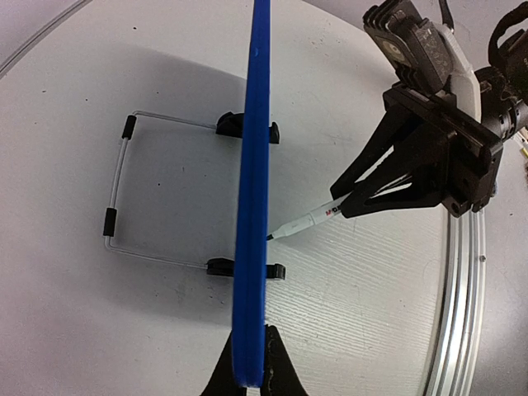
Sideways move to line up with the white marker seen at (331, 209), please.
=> 49 millimetres right
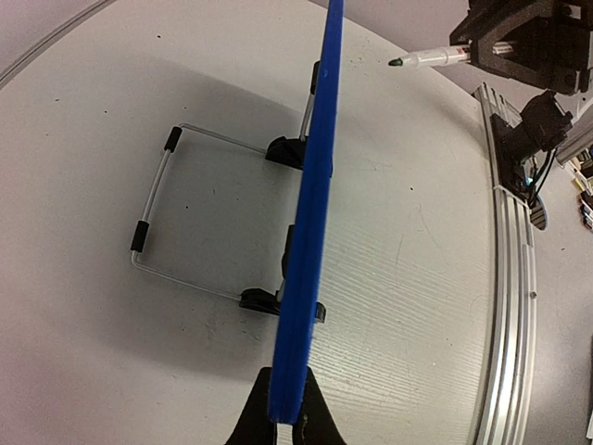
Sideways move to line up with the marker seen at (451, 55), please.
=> 83 millimetres right
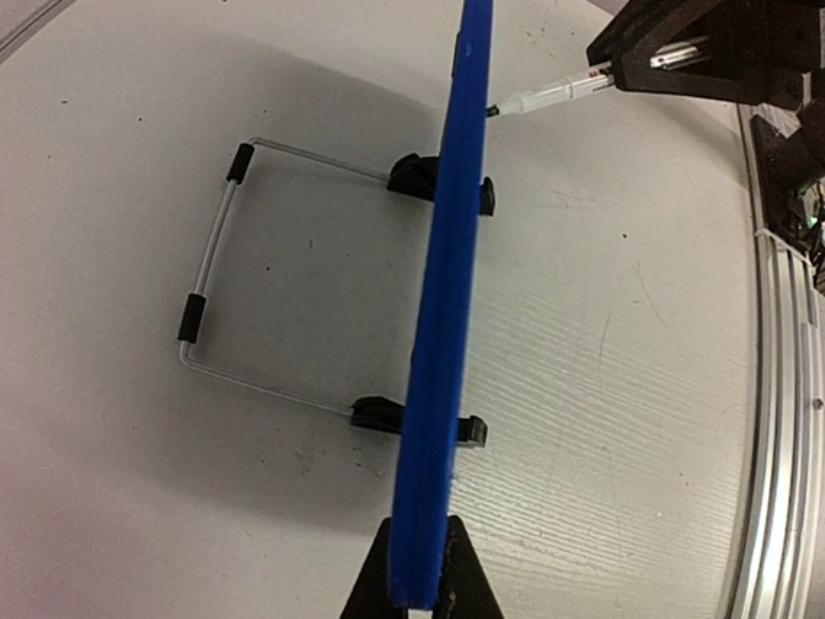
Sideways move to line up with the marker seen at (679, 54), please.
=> 104 millimetres right
